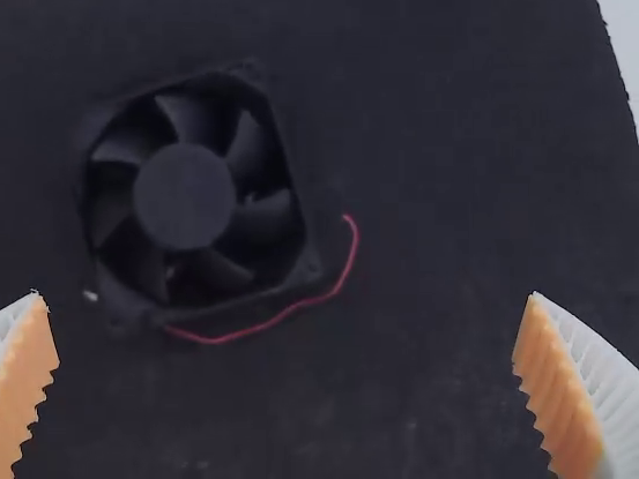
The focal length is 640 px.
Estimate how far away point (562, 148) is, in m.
0.280
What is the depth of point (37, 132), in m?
0.290
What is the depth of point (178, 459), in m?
0.289
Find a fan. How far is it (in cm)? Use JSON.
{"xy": [194, 215], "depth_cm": 25.8}
